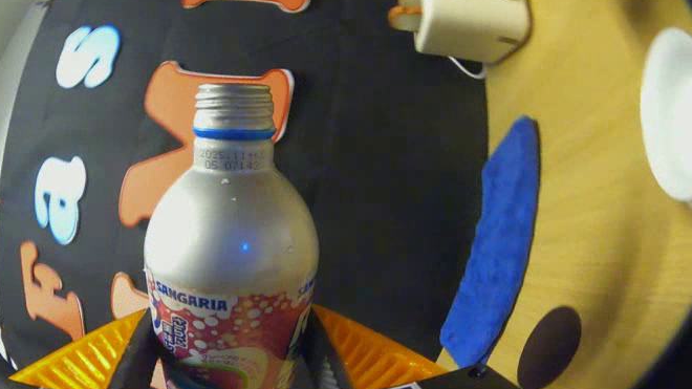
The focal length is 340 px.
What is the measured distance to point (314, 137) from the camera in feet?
1.82

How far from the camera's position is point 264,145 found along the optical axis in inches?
3.97

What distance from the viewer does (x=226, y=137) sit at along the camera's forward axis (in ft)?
0.31

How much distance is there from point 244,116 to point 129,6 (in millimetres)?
789

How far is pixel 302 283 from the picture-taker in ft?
0.35

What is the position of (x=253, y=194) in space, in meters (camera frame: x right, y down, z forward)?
(-0.028, 0.000, 0.098)

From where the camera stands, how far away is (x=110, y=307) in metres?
0.52

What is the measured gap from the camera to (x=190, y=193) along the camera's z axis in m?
0.10

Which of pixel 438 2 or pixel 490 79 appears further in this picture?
pixel 490 79

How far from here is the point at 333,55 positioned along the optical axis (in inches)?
20.93

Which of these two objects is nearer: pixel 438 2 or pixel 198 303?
pixel 198 303

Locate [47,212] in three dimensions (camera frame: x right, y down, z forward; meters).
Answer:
(-0.668, 0.066, 0.543)

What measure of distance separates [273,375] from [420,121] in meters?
0.51

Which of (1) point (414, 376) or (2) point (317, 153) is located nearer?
(1) point (414, 376)

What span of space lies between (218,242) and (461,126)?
21.16 inches

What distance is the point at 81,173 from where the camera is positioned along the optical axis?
1.810ft

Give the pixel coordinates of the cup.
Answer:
[678,114]

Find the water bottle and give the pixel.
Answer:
(230, 277)

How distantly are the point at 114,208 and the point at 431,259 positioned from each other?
1.946ft
